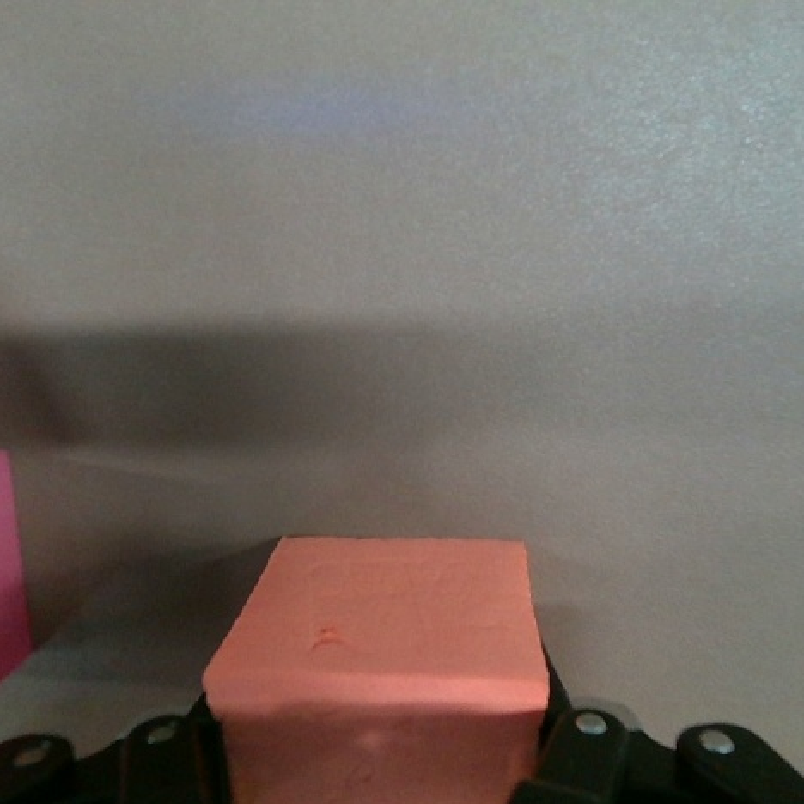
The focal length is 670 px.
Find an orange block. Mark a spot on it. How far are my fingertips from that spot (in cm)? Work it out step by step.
Where the fingertips would meet: pixel (392, 657), depth ≈ 16.4 cm
Orange block: pixel (377, 677), depth ≈ 11.5 cm
Forward = object depth - fingertip depth = 11.5 - 16.4 = -4.9 cm
Right of the fingertips ≈ 0.0 cm
Down from the fingertips ≈ -1.4 cm
Straight-line distance = √(forward² + right² + down²) = √((-4.9)² + 0.0² + (-1.4)²) = 5.1 cm
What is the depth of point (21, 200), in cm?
15.4
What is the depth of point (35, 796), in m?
0.098
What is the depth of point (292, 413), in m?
0.163
